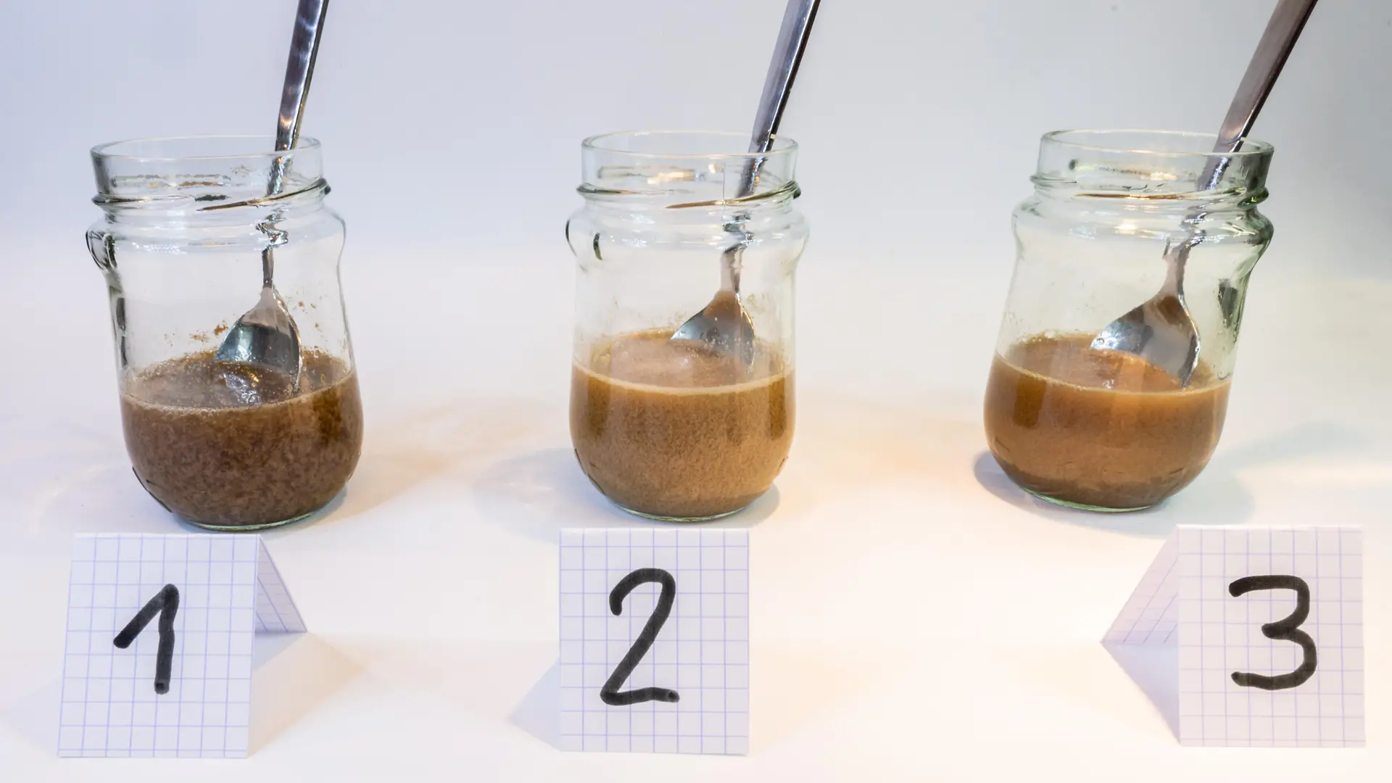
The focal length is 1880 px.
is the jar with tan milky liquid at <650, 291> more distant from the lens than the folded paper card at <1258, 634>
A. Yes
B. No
A. Yes
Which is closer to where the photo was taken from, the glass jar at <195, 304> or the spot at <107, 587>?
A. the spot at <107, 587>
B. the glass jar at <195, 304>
A. the spot at <107, 587>
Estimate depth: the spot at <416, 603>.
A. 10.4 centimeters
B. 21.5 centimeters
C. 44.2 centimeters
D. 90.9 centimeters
C. 44.2 centimeters
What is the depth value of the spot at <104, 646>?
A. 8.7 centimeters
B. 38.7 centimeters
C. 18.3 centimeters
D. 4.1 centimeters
B. 38.7 centimeters
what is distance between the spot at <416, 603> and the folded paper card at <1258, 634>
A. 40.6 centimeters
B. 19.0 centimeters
B. 19.0 centimeters
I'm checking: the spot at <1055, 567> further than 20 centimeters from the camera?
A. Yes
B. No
A. Yes
